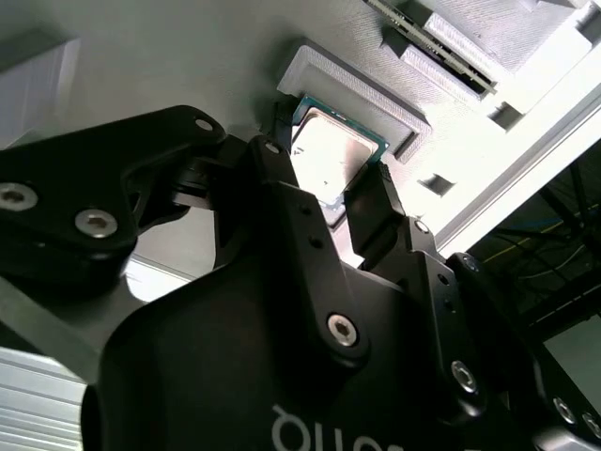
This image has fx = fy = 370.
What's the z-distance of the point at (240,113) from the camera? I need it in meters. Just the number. 0.148
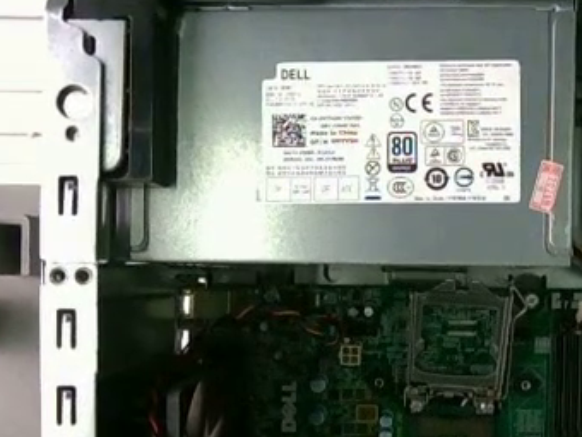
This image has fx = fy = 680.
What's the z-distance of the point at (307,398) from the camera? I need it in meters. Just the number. 0.344
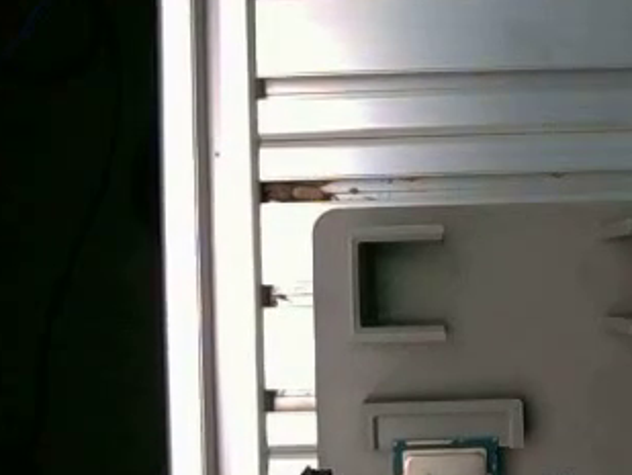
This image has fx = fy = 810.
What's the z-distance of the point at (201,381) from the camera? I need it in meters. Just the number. 0.315
